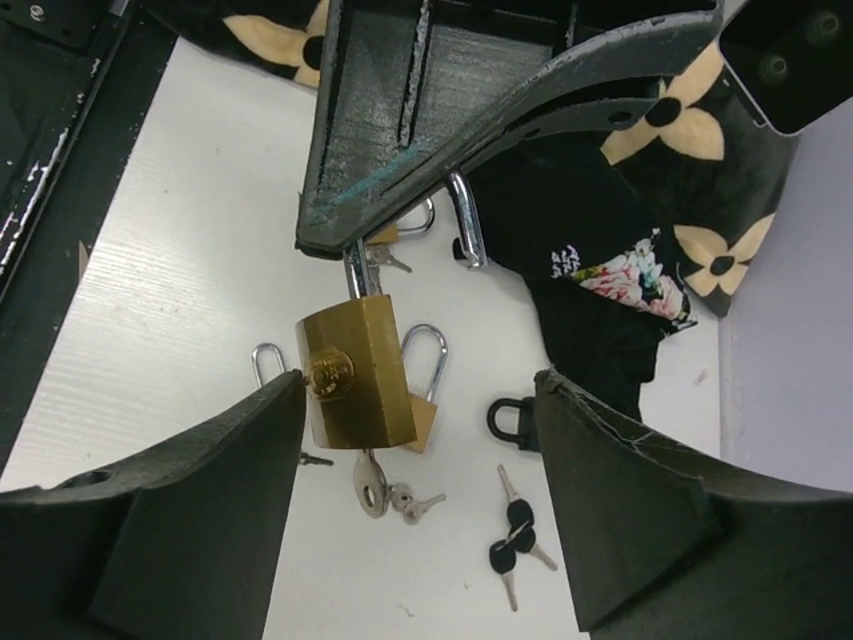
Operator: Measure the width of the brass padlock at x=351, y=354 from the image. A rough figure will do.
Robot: A gripper closing on the brass padlock at x=351, y=354 needs an opening of about 3 cm.
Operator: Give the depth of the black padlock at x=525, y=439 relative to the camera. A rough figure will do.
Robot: The distance between the camera and the black padlock at x=525, y=439 comes out to 50 cm.
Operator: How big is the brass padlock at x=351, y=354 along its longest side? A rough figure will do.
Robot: At its longest, the brass padlock at x=351, y=354 measures roughly 4 cm.
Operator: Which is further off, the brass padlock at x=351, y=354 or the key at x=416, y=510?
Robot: From the camera's viewpoint, the farther of the brass padlock at x=351, y=354 and the key at x=416, y=510 is the key.
